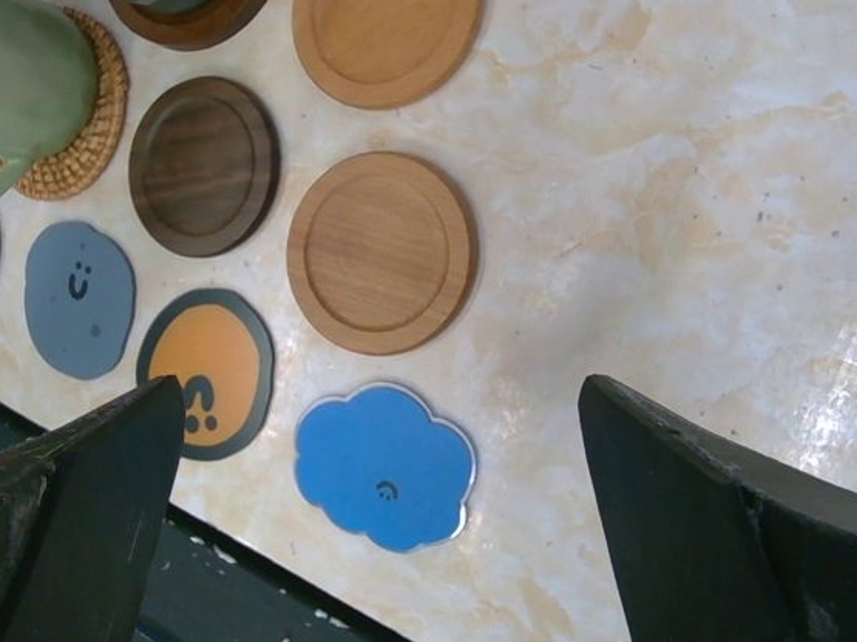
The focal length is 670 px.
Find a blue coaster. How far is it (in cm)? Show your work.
Pixel: (386, 459)
Edges: (310, 408), (460, 526)
Apparent size = √((460 - 310)² + (526 - 408)²) = 191 px
Actual size ≈ 8.7 cm
Depth = focal length · actual size / apparent size = 670 · 8.7 / 191 = 30.5 cm
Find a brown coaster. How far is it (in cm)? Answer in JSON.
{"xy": [195, 28], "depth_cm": 32.8}
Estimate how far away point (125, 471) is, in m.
0.115
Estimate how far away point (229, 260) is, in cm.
33.3
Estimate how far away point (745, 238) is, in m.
0.247
